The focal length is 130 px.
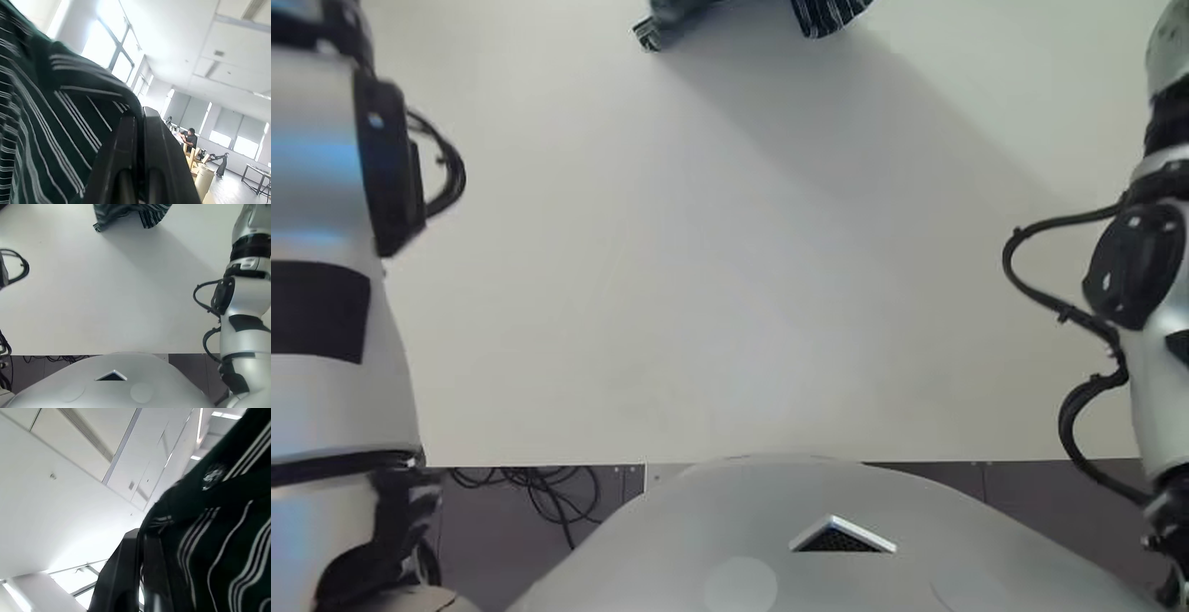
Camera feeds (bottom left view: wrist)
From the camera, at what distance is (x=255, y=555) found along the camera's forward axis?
0.219 ft

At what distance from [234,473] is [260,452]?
0.080 feet

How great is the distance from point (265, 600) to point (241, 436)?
93 millimetres

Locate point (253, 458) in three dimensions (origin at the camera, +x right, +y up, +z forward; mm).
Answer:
(62, 27, 70)

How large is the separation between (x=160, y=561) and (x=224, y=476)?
57mm

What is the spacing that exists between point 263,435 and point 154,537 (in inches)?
3.49

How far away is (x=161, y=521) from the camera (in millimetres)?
87

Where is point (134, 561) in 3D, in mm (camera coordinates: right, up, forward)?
(-1, -24, 61)

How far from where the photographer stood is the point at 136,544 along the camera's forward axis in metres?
0.07

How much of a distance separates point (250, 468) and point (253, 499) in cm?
1.6

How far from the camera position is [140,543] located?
0.258 ft

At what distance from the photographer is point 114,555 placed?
6.4 cm

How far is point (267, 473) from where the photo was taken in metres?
0.07

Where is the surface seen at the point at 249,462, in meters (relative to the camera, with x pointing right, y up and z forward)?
(0.060, 0.025, 0.070)

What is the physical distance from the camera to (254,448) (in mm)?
78

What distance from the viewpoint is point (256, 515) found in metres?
0.07

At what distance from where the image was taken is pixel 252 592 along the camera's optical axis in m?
0.06
